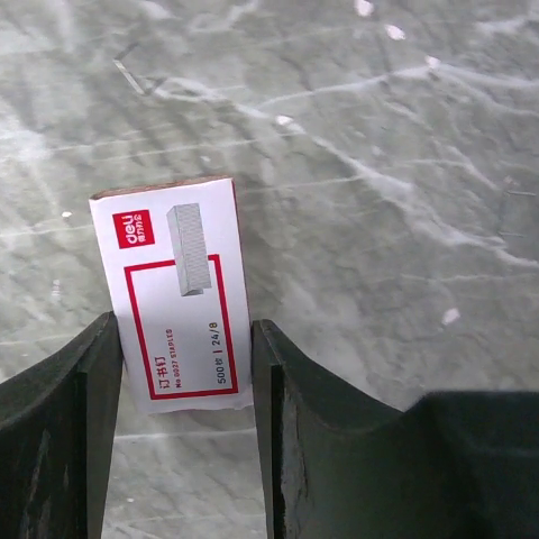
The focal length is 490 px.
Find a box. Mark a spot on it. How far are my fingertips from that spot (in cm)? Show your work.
Where the fingertips would meet: at (189, 328), depth ≈ 14.9 cm
Box: at (165, 225), depth ≈ 13.2 cm
Forward = object depth - fingertip depth = 13.2 - 14.9 = -1.7 cm
Right of the fingertips ≈ -0.6 cm
Down from the fingertips ≈ -3.0 cm
Total distance = sqrt(forward^2 + right^2 + down^2) = sqrt((-1.7)^2 + (-0.6)^2 + (-3.0)^2) = 3.5 cm
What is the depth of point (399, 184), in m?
0.140
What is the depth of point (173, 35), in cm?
13.2
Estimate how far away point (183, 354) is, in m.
0.143
